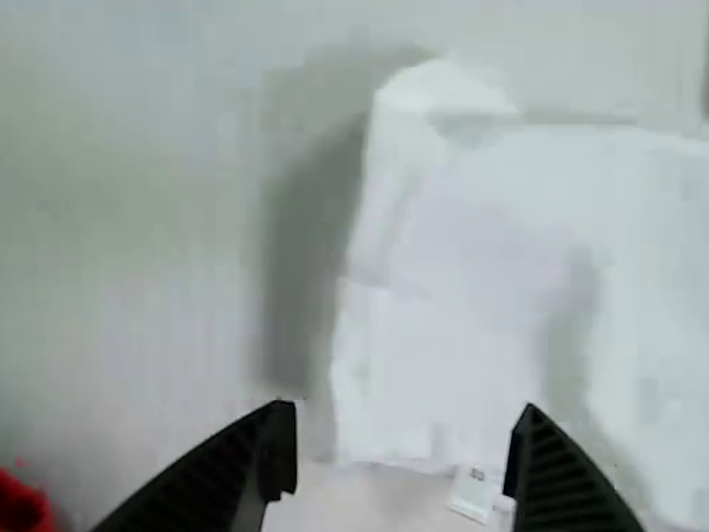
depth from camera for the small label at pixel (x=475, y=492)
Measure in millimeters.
It's 220 mm away.
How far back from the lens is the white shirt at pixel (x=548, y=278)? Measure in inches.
8.2 in, roughly.
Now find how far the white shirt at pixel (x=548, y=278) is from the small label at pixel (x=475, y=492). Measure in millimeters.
Approximately 78 mm.
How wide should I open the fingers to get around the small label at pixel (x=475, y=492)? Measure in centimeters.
Just about 1.4 cm.
